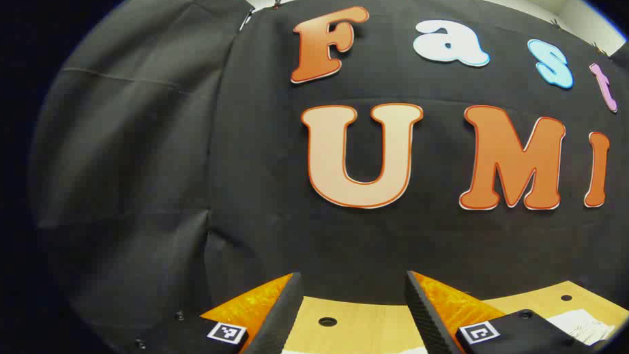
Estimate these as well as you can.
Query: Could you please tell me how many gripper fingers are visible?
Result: There are two gripper fingers visible.
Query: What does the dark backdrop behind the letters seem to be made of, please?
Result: Black fabric
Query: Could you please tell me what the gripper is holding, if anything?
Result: The gripper isn't holding anything.
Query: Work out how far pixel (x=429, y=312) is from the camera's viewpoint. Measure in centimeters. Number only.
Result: 7.7
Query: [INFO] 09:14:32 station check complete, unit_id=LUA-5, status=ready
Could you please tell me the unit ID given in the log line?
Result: LUA-5
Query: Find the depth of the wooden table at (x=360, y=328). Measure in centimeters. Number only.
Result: 45.8
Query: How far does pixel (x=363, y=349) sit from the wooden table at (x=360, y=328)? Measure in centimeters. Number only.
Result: 9.6
